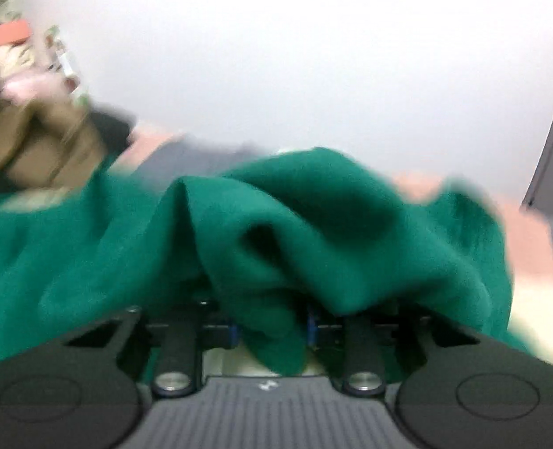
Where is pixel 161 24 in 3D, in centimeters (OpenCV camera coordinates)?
(-49.8, -86.3, 117.7)

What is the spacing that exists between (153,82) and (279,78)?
1.914ft

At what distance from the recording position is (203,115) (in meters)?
1.405

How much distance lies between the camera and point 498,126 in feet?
3.983

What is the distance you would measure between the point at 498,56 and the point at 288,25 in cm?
93.0

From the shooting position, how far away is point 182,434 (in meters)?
0.045

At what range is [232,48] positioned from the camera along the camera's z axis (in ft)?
3.998

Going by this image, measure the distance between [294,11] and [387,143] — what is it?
0.688m

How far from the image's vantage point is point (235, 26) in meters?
1.161

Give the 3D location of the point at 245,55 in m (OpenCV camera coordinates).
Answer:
(-0.127, -0.696, 1.231)

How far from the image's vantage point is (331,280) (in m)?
0.085

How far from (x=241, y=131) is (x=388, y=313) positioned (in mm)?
1423

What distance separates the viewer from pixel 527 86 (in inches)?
42.65

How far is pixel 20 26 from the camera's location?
1.088 m

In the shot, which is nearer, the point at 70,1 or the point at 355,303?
the point at 355,303

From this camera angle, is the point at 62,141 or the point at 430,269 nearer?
the point at 430,269

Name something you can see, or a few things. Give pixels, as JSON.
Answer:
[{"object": "green sweatshirt", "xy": [309, 236]}]
